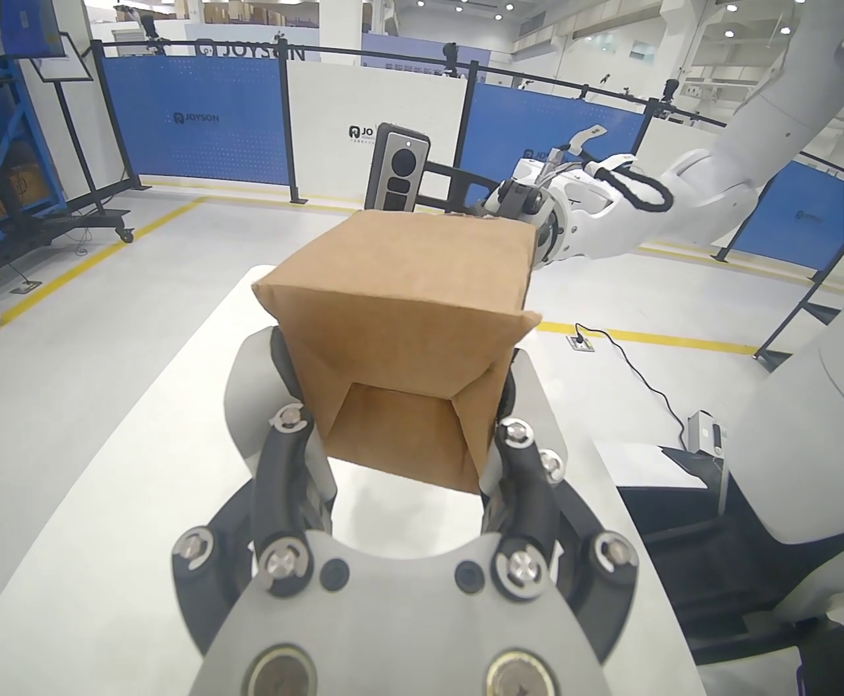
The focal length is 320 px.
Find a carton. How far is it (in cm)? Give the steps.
Pixel: (401, 283)
Edges: (256, 297), (508, 361)
Size in pixels = √((508 - 256)² + (361 - 297)²) = 260 px
True size ≈ 7.4 cm
Depth = focal length · true size / size in pixels = 320 · 7.4 / 260 = 9.1 cm
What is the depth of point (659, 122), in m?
2.426
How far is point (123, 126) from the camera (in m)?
2.480
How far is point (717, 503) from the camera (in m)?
0.627
